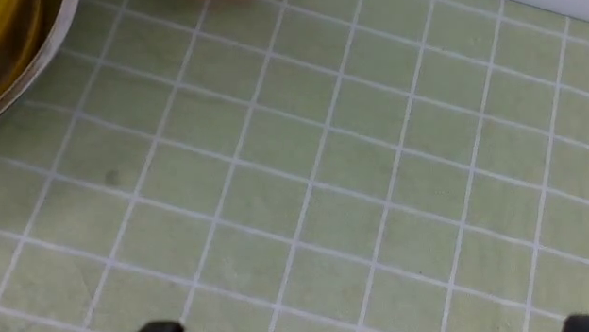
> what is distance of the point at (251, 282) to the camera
Looking through the camera, the point at (251, 282) is about 491 mm away.
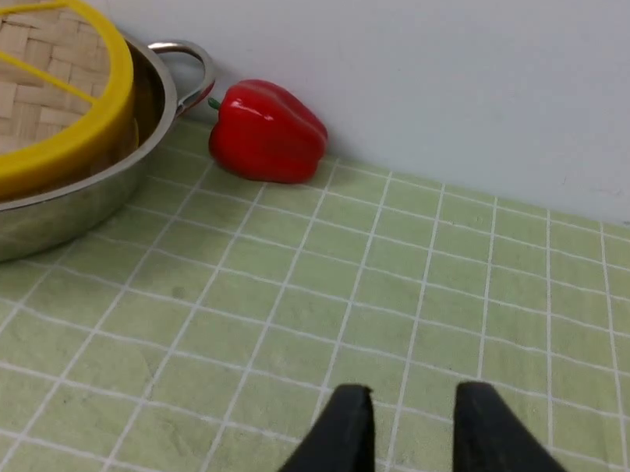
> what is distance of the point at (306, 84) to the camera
Looking through the camera, the point at (306, 84) is about 597 mm away.
